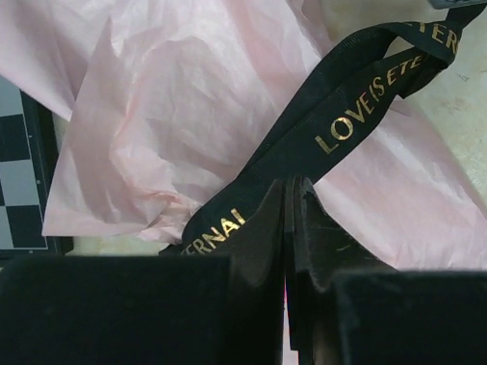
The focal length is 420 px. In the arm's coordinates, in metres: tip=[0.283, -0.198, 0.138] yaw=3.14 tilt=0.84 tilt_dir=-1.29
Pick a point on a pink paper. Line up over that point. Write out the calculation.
Pink paper: pixel (202, 37)
Where the gripper would land: (316, 172)
Offset right in the picture ≈ -0.061 m
Offset up in the picture ≈ 0.063 m
Picture right, in the arm's axes = (cos(yaw), sin(yaw)) = (cos(3.14), sin(3.14)) = (-1.000, 0.002)
Picture up, in the arm's axes = (-sin(yaw), cos(yaw)) = (-0.002, -1.000)
Move = offset right · picture right + offset up · picture up = -0.061 · (-1.000, 0.002) + 0.063 · (-0.002, -1.000) = (0.061, -0.063) m
Target = tip + move = (0.283, -0.198) + (0.061, -0.063) = (0.344, -0.261) m
Distance to move = √(0.061² + (-0.063)²) = 0.088 m
Lined up before moving (within 0.02 m)? 0.088 ≥ 0.02, so no
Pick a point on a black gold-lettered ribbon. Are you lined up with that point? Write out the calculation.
Black gold-lettered ribbon: pixel (338, 107)
Where the gripper would land: (316, 172)
Offset right in the picture ≈ 0.009 m
Offset up in the picture ≈ 0.028 m
Picture right, in the arm's axes = (cos(yaw), sin(yaw)) = (cos(3.14), sin(3.14)) = (-1.000, 0.002)
Picture up, in the arm's axes = (-sin(yaw), cos(yaw)) = (-0.002, -1.000)
Move = offset right · picture right + offset up · picture up = 0.009 · (-1.000, 0.002) + 0.028 · (-0.002, -1.000) = (-0.009, -0.028) m
Target = tip + move = (0.283, -0.198) + (-0.009, -0.028) = (0.274, -0.226) m
Distance to move = √((-0.009)² + (-0.028)²) = 0.029 m
Lined up (within 0.02 m)? 0.029 ≥ 0.02, so no
